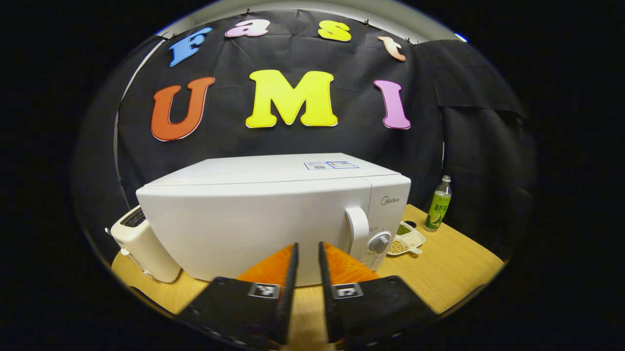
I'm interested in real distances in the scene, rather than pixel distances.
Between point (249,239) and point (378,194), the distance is 6.5in.
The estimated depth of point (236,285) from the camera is 2.4in.
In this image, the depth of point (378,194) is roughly 6.7in.
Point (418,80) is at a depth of 22.7in.
